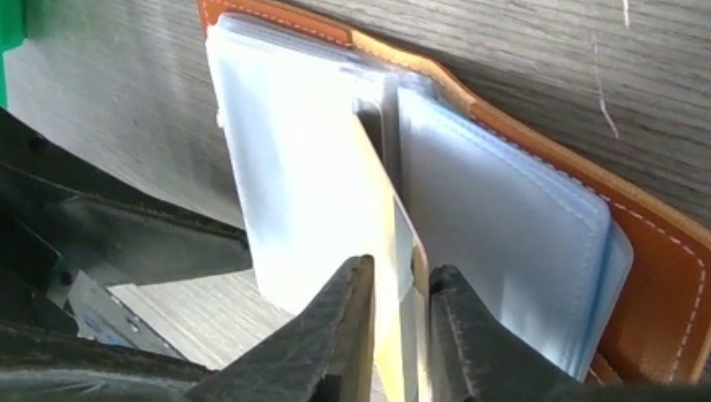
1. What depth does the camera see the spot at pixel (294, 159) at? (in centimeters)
18.7 cm
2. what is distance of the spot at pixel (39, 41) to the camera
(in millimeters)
327 mm
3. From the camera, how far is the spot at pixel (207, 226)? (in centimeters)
23.9 cm
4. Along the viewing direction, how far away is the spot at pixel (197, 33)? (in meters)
0.220 m
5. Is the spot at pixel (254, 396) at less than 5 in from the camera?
yes
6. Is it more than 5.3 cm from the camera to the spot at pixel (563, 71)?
yes
